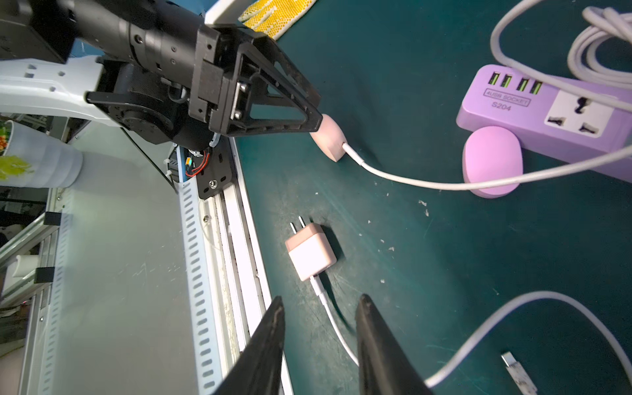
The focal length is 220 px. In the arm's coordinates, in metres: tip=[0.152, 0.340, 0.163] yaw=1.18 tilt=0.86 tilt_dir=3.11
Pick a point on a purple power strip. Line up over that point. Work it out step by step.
Purple power strip: pixel (565, 126)
Where the gripper would land: (373, 284)
Error right in the image ≈ 0.165 m
Error up in the image ≈ 0.116 m
Image right, in the arm's axes = (cos(yaw), sin(yaw)) = (cos(1.18), sin(1.18)) = (0.381, 0.925)
Image up, in the arm's axes = (-sin(yaw), cos(yaw)) = (-0.925, 0.381)
Move = error right × image right + error up × image up = 0.165 × (0.381, 0.925) + 0.116 × (-0.925, 0.381) = (-0.044, 0.197) m
New position = tip + move = (0.152, 0.340) + (-0.044, 0.197) = (0.108, 0.537) m
Distance to move = √((-0.044)² + 0.197²) = 0.202 m
Already lined up (within 0.02 m)? 0.202 ≥ 0.02, so no
